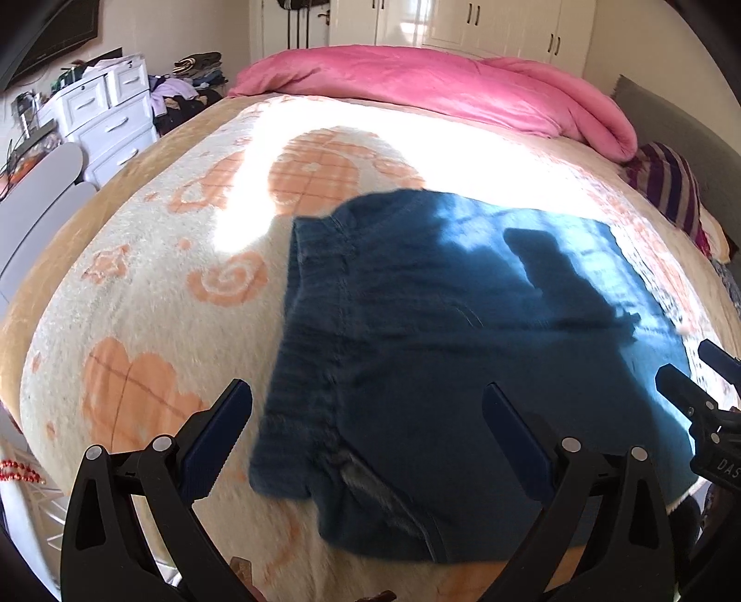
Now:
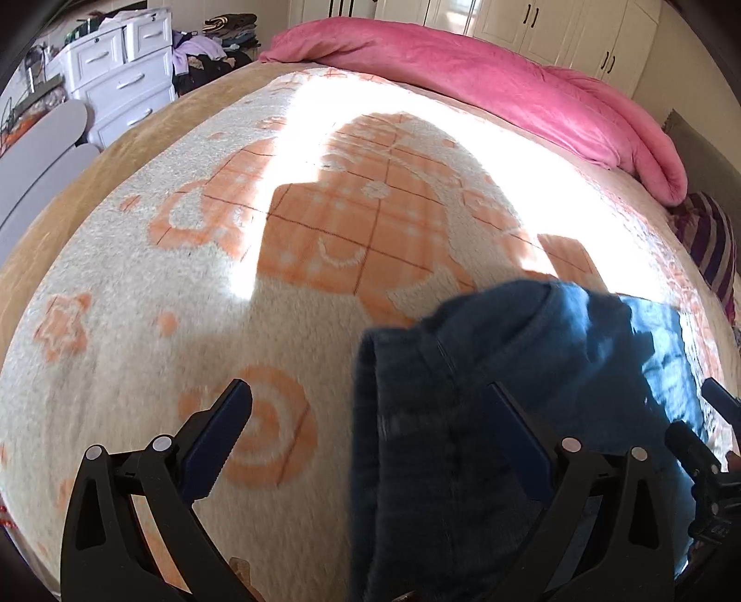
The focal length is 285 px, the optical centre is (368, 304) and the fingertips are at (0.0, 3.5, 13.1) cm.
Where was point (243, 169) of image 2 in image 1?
[226, 169]
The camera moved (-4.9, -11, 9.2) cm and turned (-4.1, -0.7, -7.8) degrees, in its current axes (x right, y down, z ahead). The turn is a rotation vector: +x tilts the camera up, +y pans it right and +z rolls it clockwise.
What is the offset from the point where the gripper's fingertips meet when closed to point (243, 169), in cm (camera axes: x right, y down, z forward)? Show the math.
Match in image 1: (226, 169)
Lens distortion: too large to triangulate
Depth ≈ 21.8 cm
Right of the camera ≈ -11.3 cm
Down from the camera ≈ -12.2 cm
From the fingertips = (right, down, depth) - fingertips = (-11.3, -12.2, 21.8) - (0.0, 3.5, 13.1) = (-11.3, -15.7, 8.7) cm
Between the fingers? no
